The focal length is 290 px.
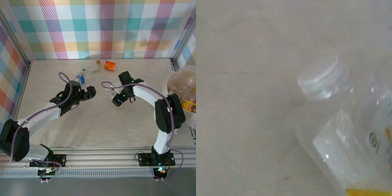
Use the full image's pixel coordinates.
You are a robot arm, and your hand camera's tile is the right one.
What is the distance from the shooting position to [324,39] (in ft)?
1.311

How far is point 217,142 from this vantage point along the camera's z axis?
0.848ft

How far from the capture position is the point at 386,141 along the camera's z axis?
25.4 centimetres

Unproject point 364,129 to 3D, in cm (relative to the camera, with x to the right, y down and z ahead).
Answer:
(5.5, 2.5, 24.5)

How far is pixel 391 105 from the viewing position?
0.874ft

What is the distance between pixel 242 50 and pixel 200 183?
13.9 cm

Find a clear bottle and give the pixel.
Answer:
(346, 133)

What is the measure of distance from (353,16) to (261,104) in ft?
0.790

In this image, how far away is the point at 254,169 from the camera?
0.279m

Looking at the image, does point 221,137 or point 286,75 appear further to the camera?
point 286,75

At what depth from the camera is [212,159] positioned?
25.2cm

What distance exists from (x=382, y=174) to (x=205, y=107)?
157mm

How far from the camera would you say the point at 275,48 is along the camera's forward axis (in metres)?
0.336

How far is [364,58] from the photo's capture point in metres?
0.454

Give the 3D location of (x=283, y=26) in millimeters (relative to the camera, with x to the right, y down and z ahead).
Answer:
(-13, -87, 352)

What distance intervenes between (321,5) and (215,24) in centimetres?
18.3

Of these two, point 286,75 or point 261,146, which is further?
point 286,75

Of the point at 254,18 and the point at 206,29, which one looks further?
the point at 254,18
